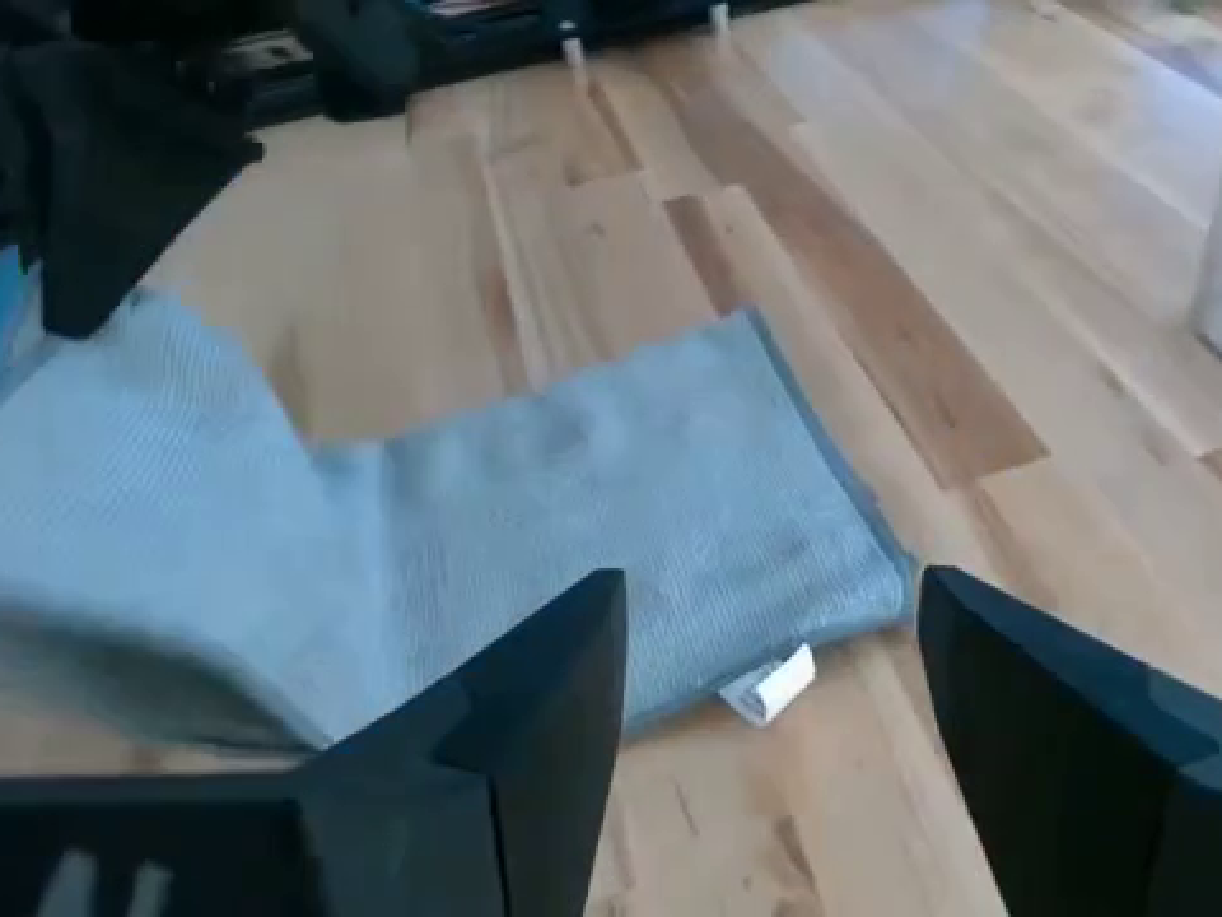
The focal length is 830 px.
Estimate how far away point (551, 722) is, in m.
0.070
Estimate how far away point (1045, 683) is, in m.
0.074
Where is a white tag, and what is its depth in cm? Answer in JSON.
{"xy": [770, 686], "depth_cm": 24.6}
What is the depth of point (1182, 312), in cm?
33.9
